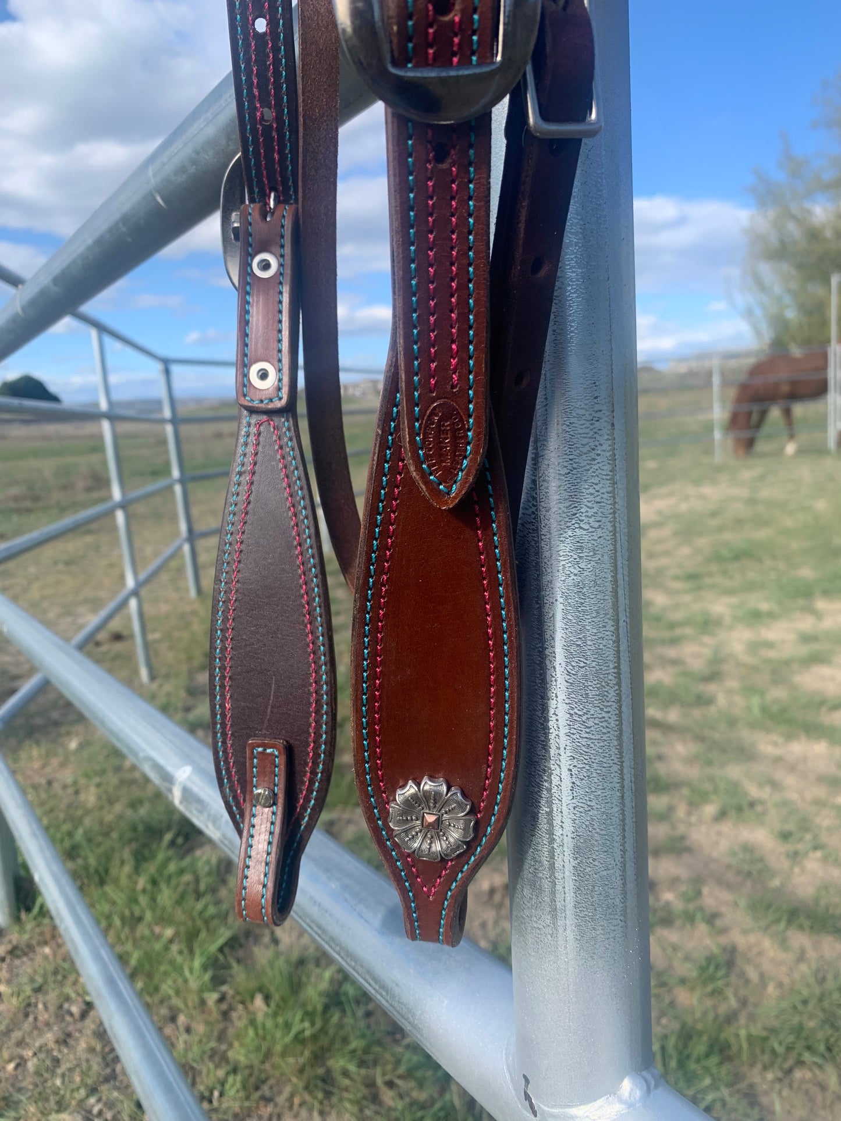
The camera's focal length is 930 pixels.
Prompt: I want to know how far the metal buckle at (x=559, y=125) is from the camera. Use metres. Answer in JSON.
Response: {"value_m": 0.309}

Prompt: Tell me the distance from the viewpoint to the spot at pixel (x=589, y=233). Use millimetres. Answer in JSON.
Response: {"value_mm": 342}

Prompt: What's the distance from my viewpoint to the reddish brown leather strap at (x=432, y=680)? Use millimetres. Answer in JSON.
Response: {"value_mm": 391}

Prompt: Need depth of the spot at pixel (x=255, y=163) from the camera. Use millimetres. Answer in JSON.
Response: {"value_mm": 423}

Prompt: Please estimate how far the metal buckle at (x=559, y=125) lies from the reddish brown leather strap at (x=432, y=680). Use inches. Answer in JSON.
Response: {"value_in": 8.5}

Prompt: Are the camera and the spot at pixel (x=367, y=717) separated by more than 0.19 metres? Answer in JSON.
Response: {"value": true}

